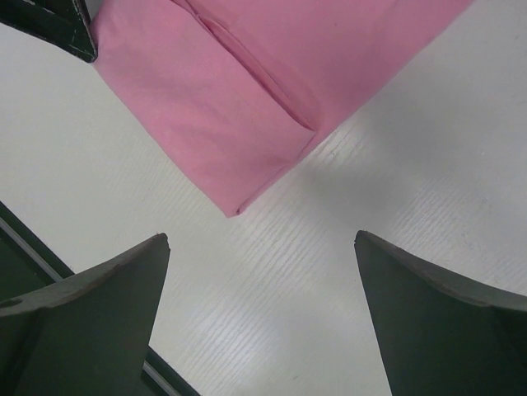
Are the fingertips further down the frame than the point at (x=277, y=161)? Yes.
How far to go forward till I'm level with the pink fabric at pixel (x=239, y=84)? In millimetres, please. 143 mm in the pointing direction.
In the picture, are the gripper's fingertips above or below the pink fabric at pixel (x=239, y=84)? The gripper's fingertips appear below the pink fabric at pixel (x=239, y=84) in the picture.
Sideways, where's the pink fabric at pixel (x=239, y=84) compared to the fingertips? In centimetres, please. About 1.6 cm left.
